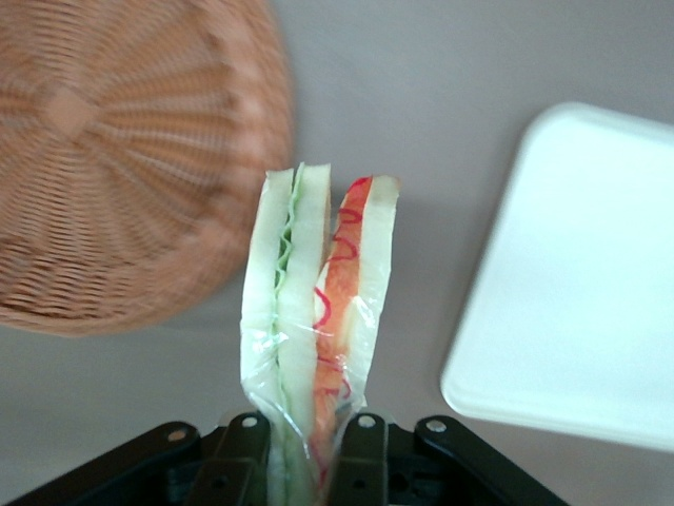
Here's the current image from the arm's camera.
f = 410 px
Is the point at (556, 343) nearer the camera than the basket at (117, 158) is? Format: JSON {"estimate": false}
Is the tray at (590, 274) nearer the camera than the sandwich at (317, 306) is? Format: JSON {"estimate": false}
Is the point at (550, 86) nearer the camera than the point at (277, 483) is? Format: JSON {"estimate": false}
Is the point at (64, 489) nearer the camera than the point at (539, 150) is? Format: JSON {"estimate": true}
